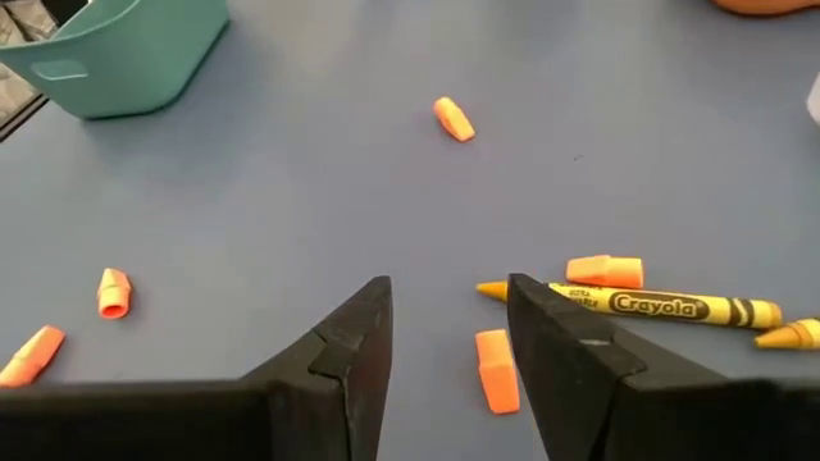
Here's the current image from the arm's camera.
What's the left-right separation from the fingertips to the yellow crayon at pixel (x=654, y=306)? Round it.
7 centimetres right
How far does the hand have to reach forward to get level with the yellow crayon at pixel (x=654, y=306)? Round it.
approximately 2 centimetres
